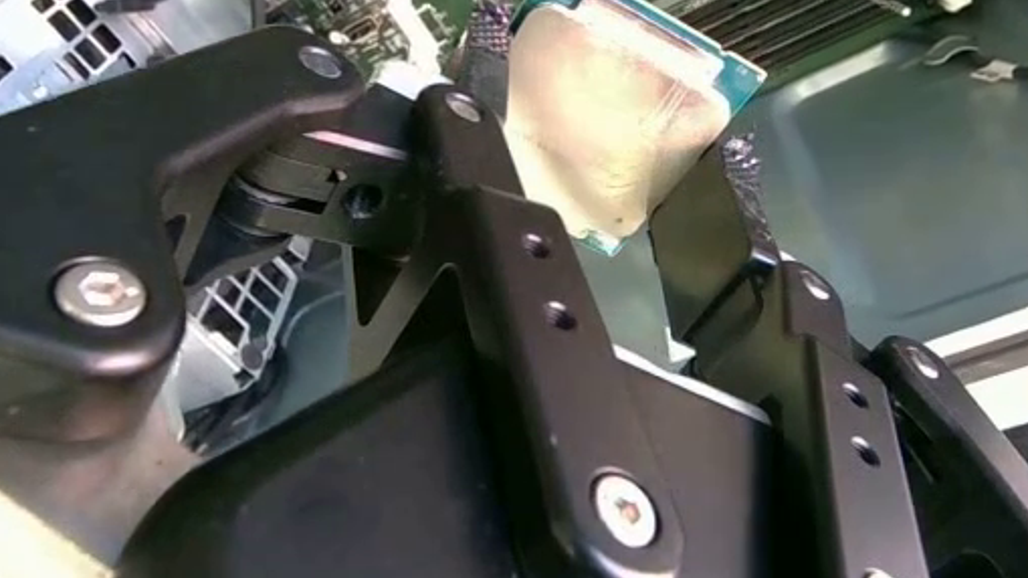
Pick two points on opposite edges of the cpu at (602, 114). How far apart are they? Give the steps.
Physical span ≈ 3.7 cm
Edge pixels: (507, 59), (691, 166)
Span in the image = √((691 - 507)² + (166 - 59)²) = 213 px
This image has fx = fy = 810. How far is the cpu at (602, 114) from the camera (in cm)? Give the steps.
Depth = focal length × physical span / span in the image = 810 × 3.7 / 213 = 14.1 cm
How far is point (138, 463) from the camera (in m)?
0.064
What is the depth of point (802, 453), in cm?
8.1
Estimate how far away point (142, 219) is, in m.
0.071
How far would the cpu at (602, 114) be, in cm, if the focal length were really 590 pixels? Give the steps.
Depth = focal length × physical span / span in the image = 590 × 3.7 / 213 = 10.2 cm
